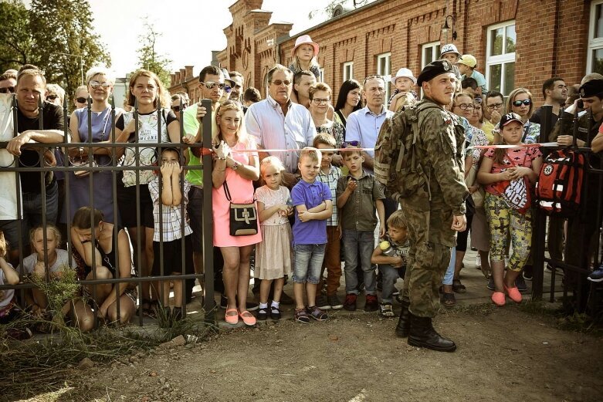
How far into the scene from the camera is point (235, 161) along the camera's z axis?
4.69 metres

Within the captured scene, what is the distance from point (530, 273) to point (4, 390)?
557cm

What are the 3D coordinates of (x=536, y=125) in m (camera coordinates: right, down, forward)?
(2.53, -0.81, 5.82)

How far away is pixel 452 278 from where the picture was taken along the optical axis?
5.44m

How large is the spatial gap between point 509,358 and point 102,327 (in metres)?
3.25

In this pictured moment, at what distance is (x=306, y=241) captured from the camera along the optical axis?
4.96 meters

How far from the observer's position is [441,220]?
4.35 meters

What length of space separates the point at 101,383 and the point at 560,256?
16.3ft

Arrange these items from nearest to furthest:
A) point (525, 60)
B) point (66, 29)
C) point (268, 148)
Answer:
1. point (268, 148)
2. point (525, 60)
3. point (66, 29)

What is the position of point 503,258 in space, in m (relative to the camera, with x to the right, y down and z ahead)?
(2.05, 0.59, 5.50)

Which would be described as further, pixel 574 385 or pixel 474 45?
pixel 474 45

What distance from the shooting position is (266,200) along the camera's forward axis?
501cm

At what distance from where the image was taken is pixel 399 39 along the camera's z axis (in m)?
16.6

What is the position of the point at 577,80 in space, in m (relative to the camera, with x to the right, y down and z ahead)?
(5.26, -2.29, 10.33)

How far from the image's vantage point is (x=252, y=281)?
21.1 ft

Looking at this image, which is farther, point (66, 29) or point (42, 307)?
point (66, 29)

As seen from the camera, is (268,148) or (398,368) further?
(268,148)

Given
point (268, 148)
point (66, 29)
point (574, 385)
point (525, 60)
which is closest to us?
point (574, 385)

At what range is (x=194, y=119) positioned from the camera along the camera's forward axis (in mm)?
5023

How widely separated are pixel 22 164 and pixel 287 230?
2.29 m

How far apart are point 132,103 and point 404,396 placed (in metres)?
3.59

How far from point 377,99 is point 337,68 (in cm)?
1594

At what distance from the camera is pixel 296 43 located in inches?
271
